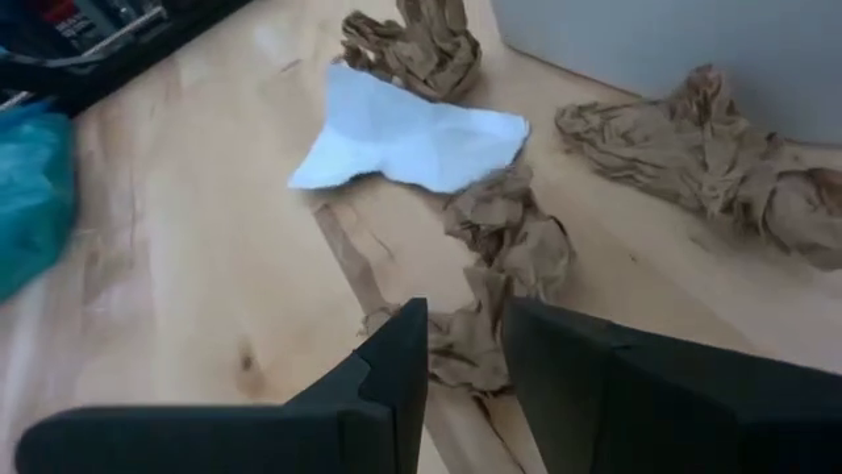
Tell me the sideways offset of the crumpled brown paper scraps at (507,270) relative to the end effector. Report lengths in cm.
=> 1.3 centimeters right
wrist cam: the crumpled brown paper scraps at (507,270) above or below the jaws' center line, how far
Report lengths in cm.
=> 0.5 centimeters up
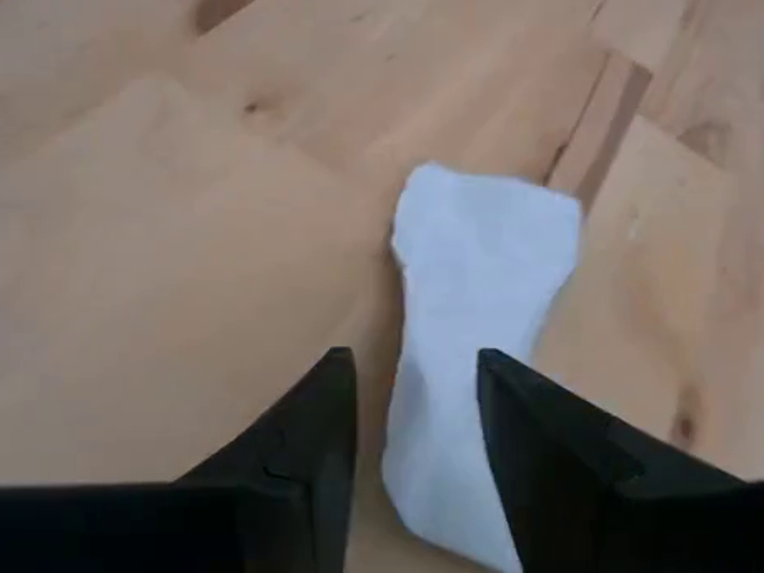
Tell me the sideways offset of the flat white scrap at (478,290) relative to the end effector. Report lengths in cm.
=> 1.7 centimeters right
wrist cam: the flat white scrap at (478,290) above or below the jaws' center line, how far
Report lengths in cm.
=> 0.4 centimeters up
